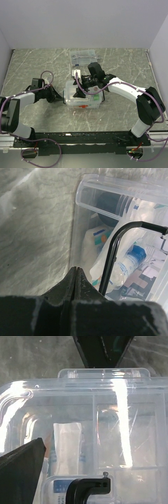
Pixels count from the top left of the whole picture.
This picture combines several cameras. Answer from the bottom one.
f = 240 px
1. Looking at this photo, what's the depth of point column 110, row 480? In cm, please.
14.7 cm
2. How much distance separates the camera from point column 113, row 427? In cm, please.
16.1 cm
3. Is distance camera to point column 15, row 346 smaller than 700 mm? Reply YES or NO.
YES
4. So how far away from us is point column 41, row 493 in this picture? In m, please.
0.170 m
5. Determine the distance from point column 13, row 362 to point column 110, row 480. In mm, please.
235 mm
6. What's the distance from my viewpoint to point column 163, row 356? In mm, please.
305 mm
